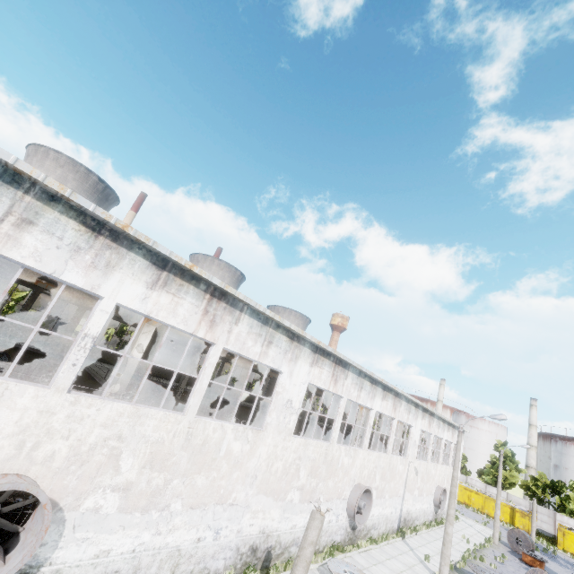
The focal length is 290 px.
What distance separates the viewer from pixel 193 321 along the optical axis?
1013 centimetres

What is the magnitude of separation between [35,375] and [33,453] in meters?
18.0

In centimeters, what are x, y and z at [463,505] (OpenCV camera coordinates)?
(2744, 3400, 4469)

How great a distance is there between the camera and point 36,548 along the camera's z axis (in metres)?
6.62

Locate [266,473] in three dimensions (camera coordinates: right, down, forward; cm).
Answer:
(-89, 822, 1268)

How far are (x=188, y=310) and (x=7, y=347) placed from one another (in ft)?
62.5

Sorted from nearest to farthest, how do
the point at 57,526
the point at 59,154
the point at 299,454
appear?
the point at 57,526 < the point at 299,454 < the point at 59,154

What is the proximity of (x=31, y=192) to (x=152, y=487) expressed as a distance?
9201 millimetres

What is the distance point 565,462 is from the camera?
215 feet

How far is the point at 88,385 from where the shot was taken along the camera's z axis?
23.3 metres

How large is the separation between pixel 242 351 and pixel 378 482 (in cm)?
1635

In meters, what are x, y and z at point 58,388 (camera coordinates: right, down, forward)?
(-5.92, 2.64, 7.45)

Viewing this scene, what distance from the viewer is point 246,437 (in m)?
11.8

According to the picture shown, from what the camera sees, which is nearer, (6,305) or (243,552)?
(243,552)

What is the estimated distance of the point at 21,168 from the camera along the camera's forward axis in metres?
6.60

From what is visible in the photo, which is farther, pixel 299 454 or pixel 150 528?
pixel 299 454

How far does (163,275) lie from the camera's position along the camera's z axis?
9375mm

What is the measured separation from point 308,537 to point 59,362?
23099 millimetres

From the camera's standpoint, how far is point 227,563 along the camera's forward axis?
11219 millimetres

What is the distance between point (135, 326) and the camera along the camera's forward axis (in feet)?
84.7

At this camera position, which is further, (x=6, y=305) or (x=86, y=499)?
(x=6, y=305)

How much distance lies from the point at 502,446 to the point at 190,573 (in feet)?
206

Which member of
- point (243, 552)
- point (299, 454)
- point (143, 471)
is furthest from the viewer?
point (299, 454)
